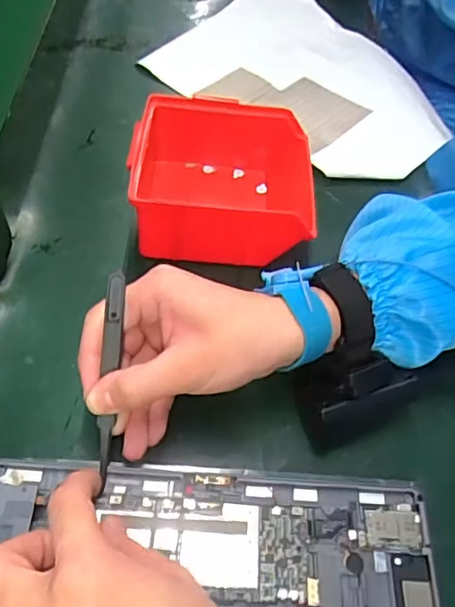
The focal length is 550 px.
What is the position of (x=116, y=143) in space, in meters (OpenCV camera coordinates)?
(-0.099, -0.143, 0.482)

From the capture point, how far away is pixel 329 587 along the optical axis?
0.916 feet

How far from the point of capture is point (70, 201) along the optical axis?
43.9cm

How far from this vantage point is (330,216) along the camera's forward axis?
476mm

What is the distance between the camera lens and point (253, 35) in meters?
0.605

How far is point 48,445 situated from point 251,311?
0.146m

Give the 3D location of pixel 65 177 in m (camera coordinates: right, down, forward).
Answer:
(-0.136, -0.106, 0.458)

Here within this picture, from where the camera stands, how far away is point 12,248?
15.89 inches

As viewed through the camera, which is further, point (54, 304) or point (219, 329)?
point (54, 304)

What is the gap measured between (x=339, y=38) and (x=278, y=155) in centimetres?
25.9

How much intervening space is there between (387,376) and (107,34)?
48.8 centimetres

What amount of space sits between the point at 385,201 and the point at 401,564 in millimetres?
233

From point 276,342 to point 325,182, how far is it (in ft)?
0.769

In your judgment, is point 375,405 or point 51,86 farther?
point 51,86

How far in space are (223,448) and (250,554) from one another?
0.072m

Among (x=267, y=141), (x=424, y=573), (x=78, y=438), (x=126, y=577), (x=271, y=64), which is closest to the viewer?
(x=126, y=577)

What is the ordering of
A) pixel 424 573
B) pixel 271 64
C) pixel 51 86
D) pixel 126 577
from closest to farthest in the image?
pixel 126 577, pixel 424 573, pixel 51 86, pixel 271 64

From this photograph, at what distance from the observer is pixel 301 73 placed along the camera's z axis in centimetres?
62.3

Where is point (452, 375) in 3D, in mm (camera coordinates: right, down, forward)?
(154, 49, 373)

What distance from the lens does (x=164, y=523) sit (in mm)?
285

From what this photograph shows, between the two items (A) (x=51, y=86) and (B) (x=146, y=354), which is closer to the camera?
(B) (x=146, y=354)

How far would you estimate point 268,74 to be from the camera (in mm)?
617

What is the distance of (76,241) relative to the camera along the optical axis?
0.415 m
